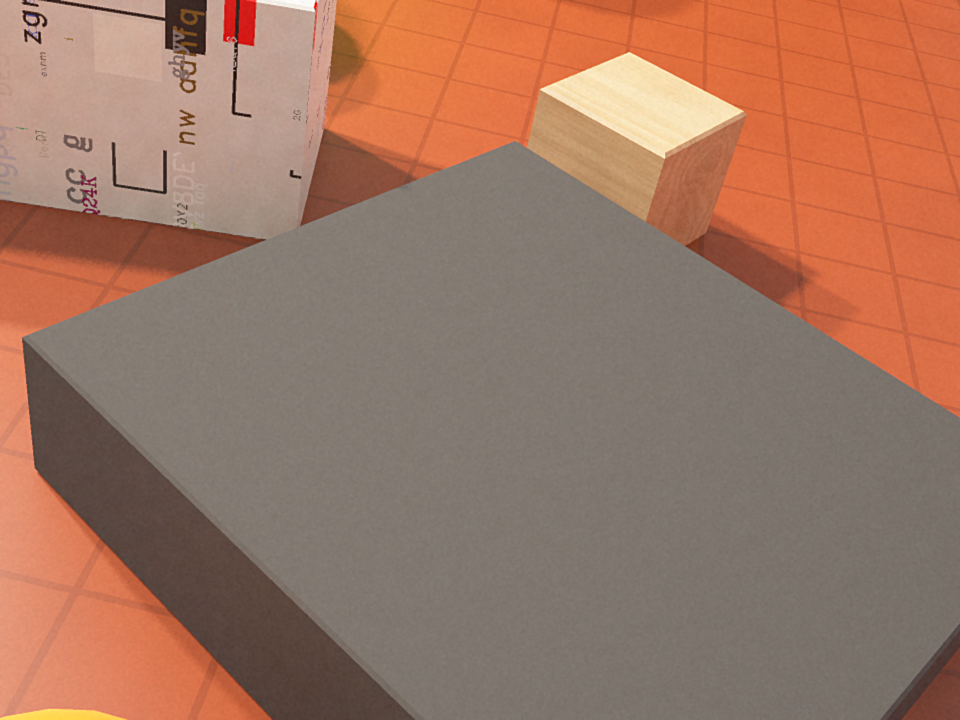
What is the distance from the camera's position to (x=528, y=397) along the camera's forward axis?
0.849 ft

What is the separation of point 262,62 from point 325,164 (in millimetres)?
76

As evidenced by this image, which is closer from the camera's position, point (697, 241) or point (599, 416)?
point (599, 416)

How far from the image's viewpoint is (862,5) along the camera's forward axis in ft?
1.917

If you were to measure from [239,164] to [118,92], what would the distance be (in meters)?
0.037

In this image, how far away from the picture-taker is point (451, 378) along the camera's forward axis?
25.9 centimetres

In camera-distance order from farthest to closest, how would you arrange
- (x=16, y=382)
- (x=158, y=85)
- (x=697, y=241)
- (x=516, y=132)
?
(x=516, y=132), (x=697, y=241), (x=158, y=85), (x=16, y=382)

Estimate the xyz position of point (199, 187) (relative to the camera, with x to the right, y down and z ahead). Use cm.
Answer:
(-8.0, -4.9, 34.3)

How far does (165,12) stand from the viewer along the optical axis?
30.9cm

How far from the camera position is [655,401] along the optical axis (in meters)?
0.265

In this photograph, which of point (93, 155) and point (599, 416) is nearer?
point (599, 416)

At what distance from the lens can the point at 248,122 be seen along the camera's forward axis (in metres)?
0.329

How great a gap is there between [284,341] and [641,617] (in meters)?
0.097

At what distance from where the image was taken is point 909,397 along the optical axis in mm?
282

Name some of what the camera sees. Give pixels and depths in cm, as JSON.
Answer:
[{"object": "cube", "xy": [641, 141], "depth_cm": 34.3}]

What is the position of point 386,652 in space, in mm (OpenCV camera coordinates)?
(-16, 49, 203)

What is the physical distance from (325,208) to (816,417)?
172 mm

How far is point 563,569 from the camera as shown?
0.223m
